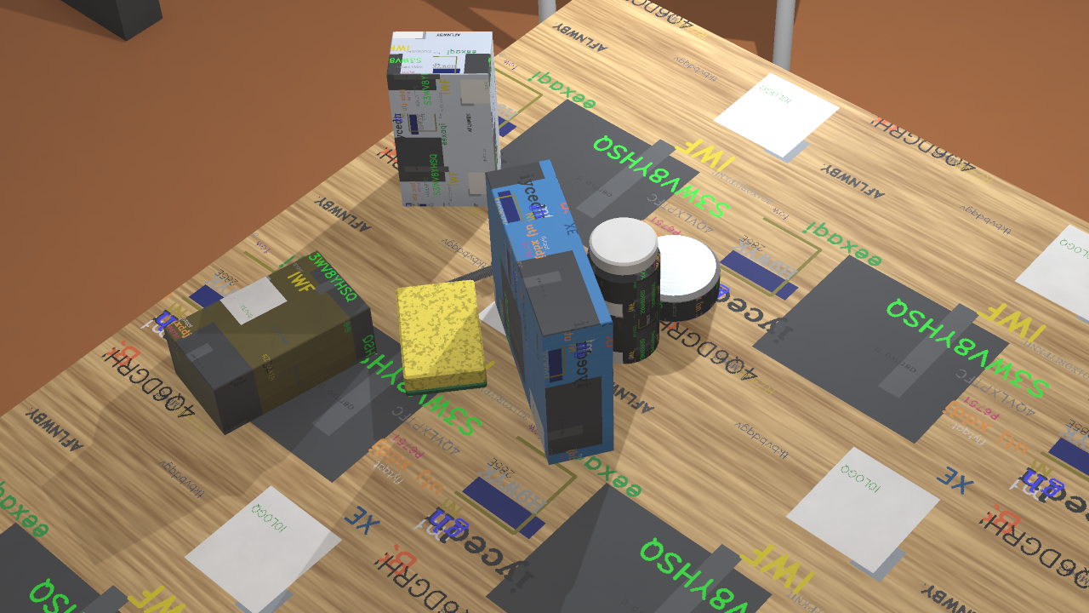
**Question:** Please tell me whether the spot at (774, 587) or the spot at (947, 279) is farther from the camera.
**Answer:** That would be the spot at (947, 279).

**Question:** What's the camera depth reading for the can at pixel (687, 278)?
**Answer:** The depth is 1.66 m.

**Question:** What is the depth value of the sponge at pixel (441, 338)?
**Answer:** The camera is 1.63 m from the sponge at pixel (441, 338).

